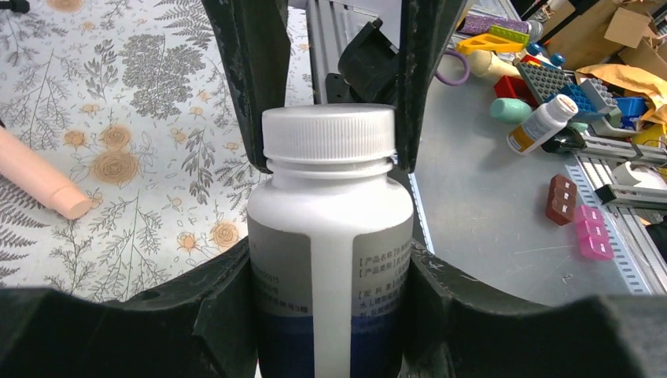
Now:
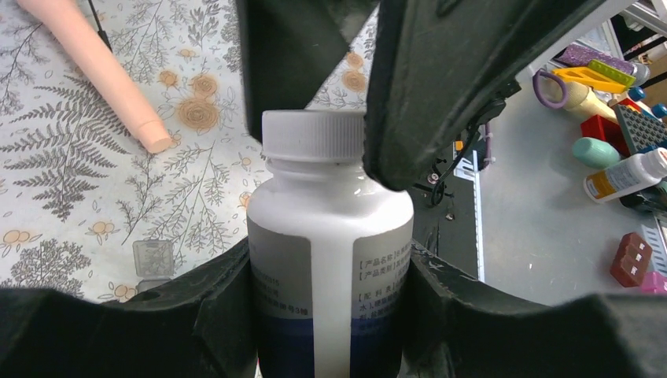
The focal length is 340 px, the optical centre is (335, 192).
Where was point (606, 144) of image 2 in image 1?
[516, 101]
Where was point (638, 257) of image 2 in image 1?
[566, 195]
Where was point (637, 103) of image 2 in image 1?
[536, 57]
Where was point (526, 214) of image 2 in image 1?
[461, 182]
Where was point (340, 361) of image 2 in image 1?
moved
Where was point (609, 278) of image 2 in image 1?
[545, 220]
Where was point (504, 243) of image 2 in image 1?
[446, 215]
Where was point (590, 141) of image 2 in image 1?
[503, 101]
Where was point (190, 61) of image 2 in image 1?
[95, 116]
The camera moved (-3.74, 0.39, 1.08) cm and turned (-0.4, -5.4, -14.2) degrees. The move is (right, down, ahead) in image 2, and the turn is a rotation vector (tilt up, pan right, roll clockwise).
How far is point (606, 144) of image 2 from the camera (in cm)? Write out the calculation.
Same point in image 1: (516, 101)
Lens distortion: small
With the camera's turn undone = (516, 101) rotated by (0.4, 5.4, 14.2) degrees = (578, 147)
Shift in x = 578 - 606 = -28 px
Pixels from centre = 578 - 335 = 243 px
Depth = (focal length * move right - pixels from centre * move ahead) / shift = (340 * (-3.74) - 243 * 1.08) / (-28) = (-1271.6 - 262.44) / (-28) = -1534.04 / (-28) = 54.8 cm
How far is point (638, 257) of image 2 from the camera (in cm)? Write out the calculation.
Same point in image 1: (566, 195)
Lens distortion: small
With the camera's turn undone = (566, 195) rotated by (0.4, 5.4, 14.2) degrees = (607, 258)
Shift in x = 607 - 638 = -31 px
Pixels from centre = 607 - 335 = 272 px
Depth = (focal length * move right - pixels from centre * move ahead) / shift = (340 * (-3.74) - 272 * 1.08) / (-31) = (-1271.6 - 293.76) / (-31) = -1565.36 / (-31) = 50.5 cm
